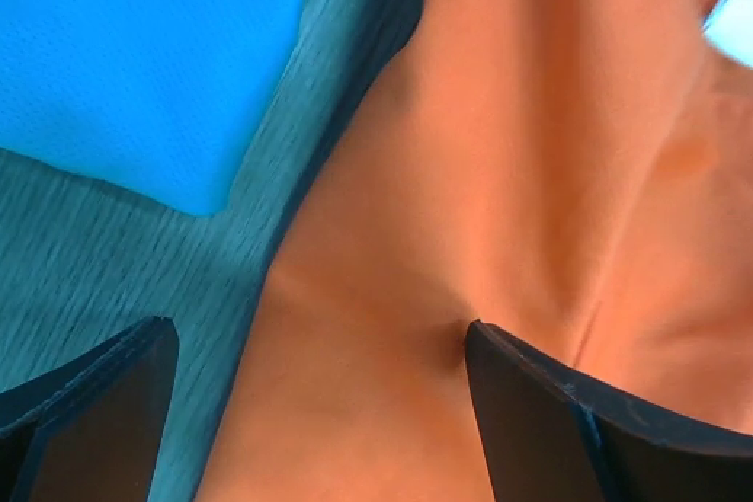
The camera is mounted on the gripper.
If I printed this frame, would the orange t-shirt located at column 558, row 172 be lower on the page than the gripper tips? No.
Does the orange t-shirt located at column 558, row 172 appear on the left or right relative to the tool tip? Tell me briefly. For the orange t-shirt located at column 558, row 172, it's right.
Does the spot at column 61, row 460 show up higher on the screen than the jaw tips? No.
